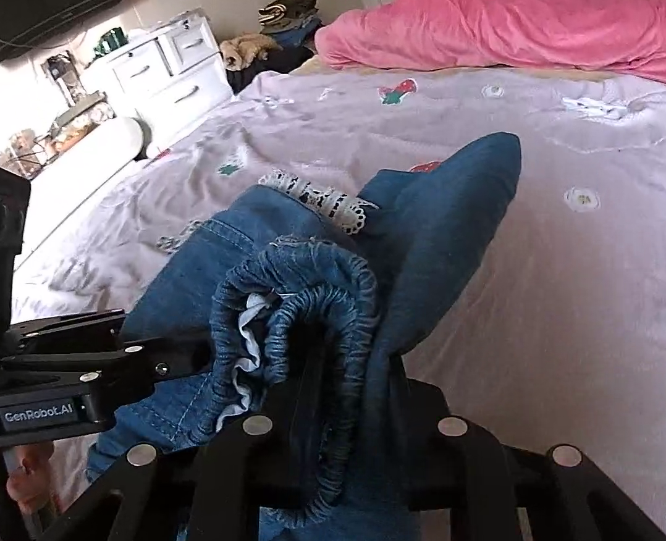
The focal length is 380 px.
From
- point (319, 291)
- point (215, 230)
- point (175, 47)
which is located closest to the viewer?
point (319, 291)

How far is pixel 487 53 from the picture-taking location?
0.574 meters

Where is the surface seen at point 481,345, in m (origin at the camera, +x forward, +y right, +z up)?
(0.220, 0.092, -0.047)

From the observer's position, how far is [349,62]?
81.6 centimetres

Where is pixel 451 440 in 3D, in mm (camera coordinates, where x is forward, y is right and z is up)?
(73, 25, -37)

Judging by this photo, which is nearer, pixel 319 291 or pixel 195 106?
pixel 319 291

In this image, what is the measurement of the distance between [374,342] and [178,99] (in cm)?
160.1

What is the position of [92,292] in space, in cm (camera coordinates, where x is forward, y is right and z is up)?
(41.7, -30.9, -3.0)

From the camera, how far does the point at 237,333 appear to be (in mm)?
124

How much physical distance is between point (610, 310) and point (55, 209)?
141.7cm

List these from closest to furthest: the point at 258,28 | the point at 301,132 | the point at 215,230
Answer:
the point at 215,230
the point at 301,132
the point at 258,28

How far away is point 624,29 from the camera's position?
39.9 centimetres

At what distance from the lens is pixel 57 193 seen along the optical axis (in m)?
1.022

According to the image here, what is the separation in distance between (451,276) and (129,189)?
2.213 feet

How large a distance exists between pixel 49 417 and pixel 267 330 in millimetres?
80

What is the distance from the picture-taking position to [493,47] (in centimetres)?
56.0

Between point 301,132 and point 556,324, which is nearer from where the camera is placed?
point 556,324

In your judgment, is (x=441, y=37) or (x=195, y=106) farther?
(x=195, y=106)

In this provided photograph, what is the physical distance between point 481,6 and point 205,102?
1268mm

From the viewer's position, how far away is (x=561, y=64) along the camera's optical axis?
1.645 feet

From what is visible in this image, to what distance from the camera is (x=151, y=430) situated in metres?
0.144

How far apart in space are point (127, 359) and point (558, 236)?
28.7 cm

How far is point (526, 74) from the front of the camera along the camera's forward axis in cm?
45.0
